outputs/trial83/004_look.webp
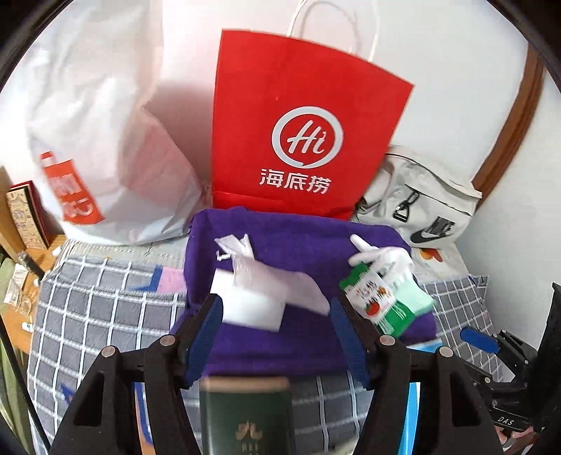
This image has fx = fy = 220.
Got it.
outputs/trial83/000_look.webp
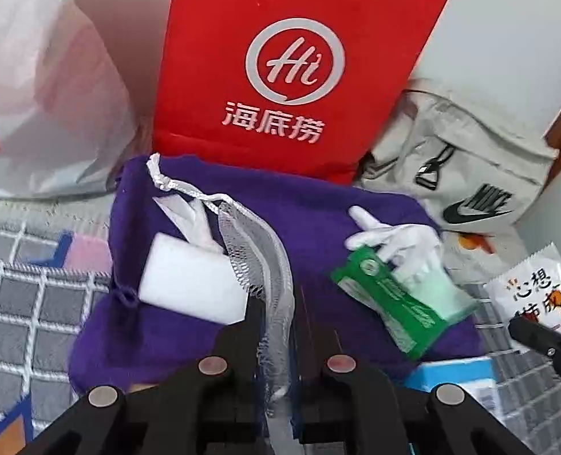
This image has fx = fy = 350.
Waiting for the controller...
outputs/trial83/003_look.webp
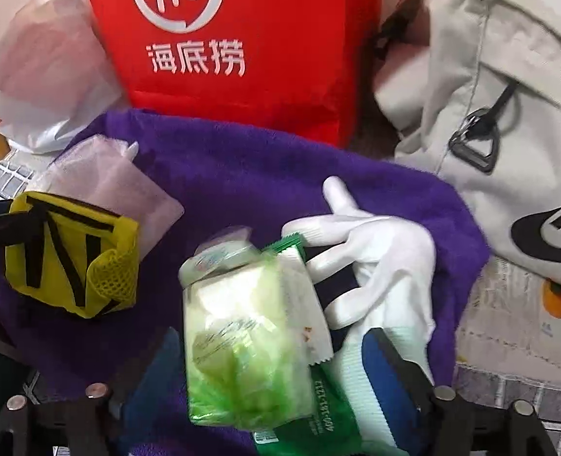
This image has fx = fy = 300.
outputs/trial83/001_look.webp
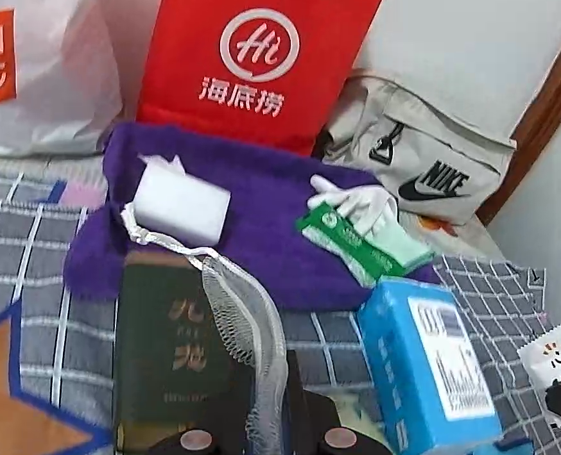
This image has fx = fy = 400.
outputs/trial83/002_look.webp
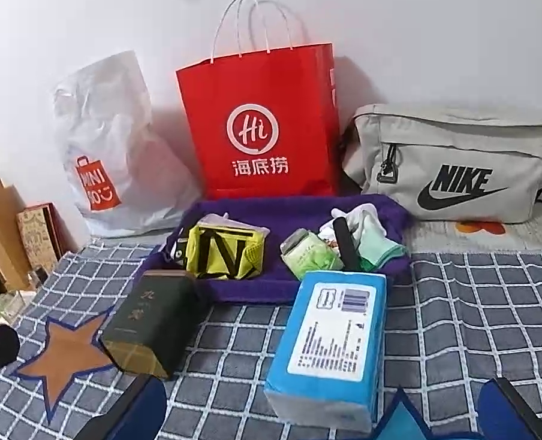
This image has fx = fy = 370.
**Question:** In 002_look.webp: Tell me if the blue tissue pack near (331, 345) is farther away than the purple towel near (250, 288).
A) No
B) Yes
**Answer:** A

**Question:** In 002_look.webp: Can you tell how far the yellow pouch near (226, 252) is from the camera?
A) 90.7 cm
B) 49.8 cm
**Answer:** B

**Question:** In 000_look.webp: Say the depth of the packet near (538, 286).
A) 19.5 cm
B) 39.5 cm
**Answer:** A

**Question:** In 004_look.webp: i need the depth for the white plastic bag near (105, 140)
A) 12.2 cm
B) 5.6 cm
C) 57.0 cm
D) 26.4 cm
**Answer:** A

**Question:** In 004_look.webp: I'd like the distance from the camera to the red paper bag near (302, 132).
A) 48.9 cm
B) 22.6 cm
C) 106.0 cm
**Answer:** B

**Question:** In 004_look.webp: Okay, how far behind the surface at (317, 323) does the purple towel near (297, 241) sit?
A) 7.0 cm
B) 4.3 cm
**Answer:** A

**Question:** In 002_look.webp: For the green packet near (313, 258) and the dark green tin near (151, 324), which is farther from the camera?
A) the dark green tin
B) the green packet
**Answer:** B

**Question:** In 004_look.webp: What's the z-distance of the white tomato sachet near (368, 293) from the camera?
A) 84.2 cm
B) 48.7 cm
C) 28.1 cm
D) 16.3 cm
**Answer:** C

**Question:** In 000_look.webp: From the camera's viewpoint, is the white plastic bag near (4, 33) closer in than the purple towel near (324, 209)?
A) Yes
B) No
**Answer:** A

